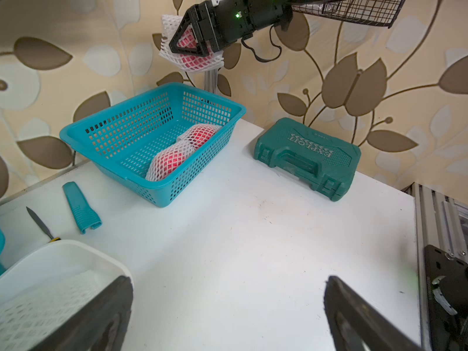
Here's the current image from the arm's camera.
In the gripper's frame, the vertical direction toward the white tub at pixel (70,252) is down.
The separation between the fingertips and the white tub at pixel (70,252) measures 0.286 m.
